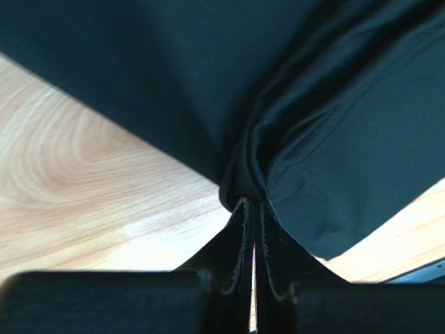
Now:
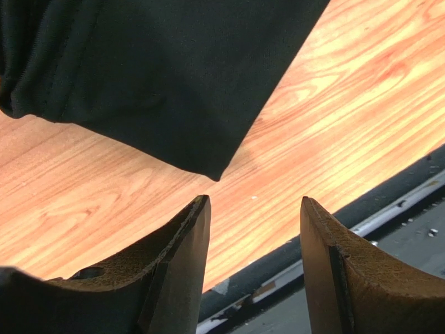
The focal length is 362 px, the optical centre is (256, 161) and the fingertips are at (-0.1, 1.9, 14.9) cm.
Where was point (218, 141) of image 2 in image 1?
[353, 234]
